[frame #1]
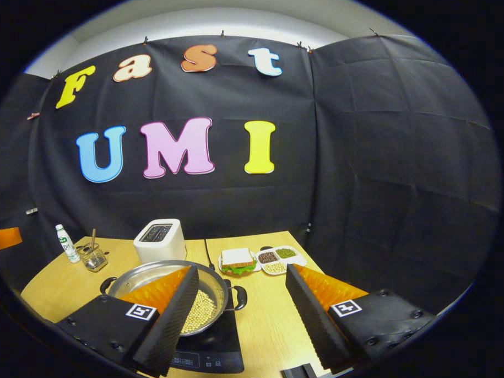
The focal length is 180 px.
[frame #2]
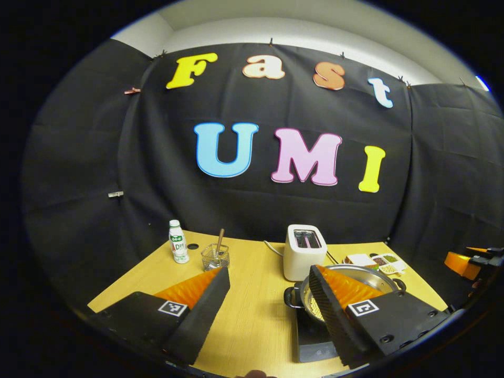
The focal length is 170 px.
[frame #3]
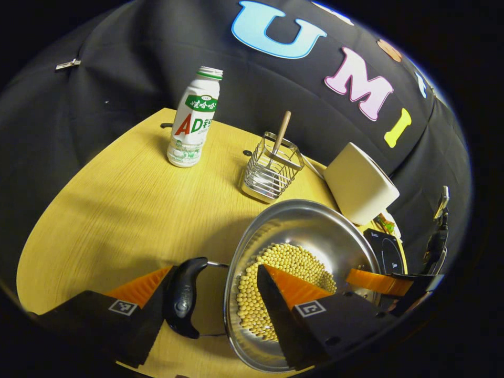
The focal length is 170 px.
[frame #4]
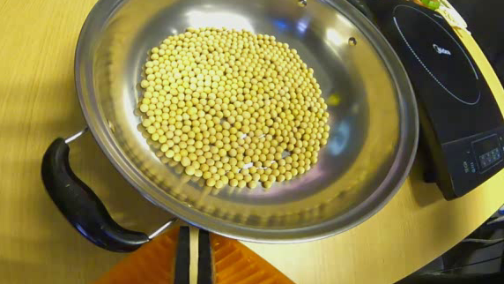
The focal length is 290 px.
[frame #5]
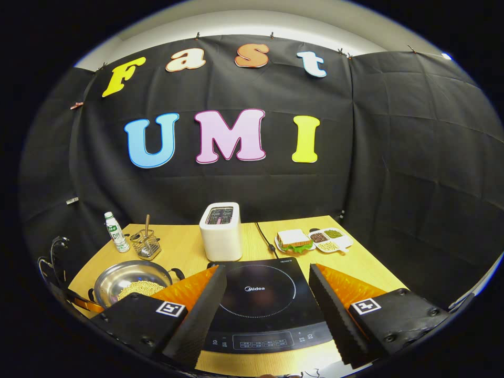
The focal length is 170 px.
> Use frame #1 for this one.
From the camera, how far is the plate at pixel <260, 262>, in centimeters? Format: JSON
{"result_cm": 57}
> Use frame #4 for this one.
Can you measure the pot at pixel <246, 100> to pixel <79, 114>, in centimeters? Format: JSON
{"result_cm": 14}
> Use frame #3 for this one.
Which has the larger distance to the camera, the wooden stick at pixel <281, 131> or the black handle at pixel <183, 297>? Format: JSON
{"result": "wooden stick"}
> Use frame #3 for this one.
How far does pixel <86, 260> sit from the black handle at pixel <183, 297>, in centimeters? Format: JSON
{"result_cm": 12}
